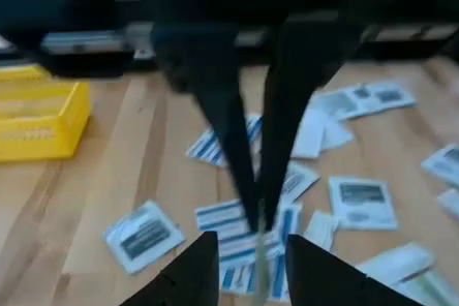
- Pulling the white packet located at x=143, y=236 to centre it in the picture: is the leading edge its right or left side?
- right
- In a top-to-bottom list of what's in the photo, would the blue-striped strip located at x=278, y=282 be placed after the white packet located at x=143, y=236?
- yes
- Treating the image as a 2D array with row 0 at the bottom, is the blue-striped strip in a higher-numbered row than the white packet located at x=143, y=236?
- no
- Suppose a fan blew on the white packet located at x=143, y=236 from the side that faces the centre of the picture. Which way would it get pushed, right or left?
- left
